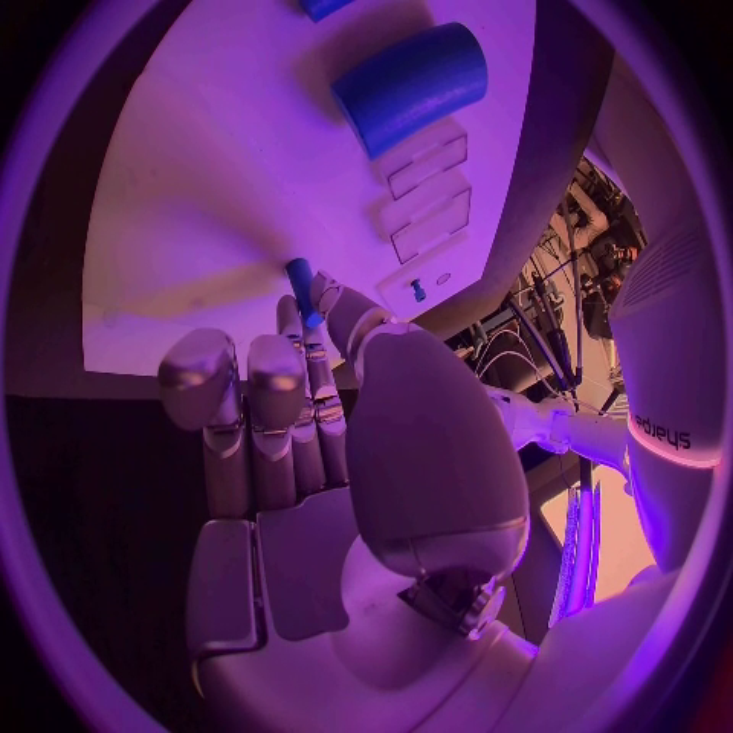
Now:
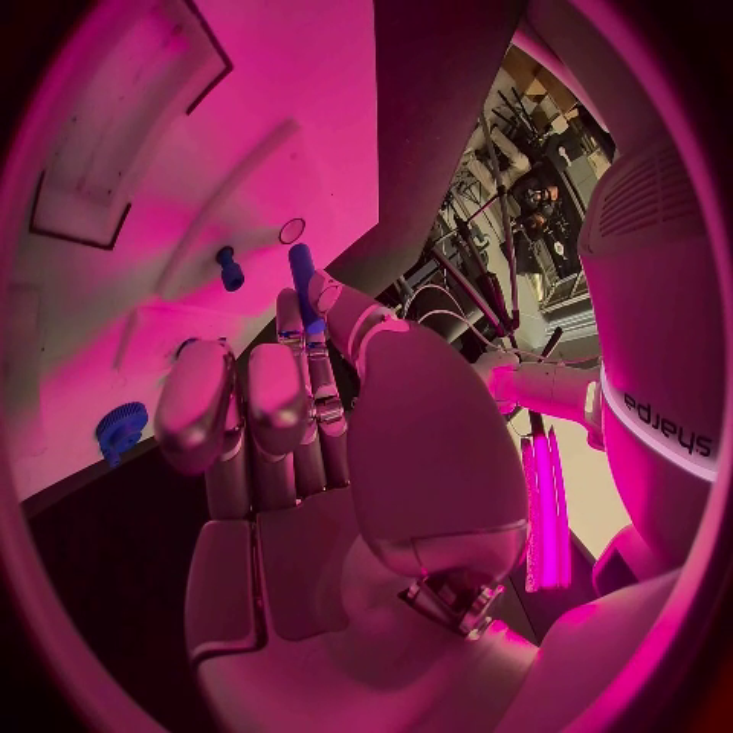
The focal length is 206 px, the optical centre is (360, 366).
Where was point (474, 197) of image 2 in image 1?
[553, 251]
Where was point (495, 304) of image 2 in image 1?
[561, 359]
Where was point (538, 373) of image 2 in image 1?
[589, 421]
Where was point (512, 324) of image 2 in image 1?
[575, 380]
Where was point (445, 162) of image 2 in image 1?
[527, 243]
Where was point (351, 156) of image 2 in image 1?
[479, 245]
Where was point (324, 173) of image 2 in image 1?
[465, 252]
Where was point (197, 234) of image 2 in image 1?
[410, 268]
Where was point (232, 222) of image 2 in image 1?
[424, 267]
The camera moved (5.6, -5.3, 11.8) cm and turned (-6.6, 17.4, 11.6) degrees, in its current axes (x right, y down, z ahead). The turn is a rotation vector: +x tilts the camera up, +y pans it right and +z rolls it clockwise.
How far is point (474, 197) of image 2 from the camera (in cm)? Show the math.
Same point in image 1: (553, 251)
Lens distortion: too large to triangulate
Estimated depth: about 200.0 cm
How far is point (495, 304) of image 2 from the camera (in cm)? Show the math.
Same point in image 1: (561, 359)
Lens distortion: too large to triangulate
Estimated depth: about 59.9 cm
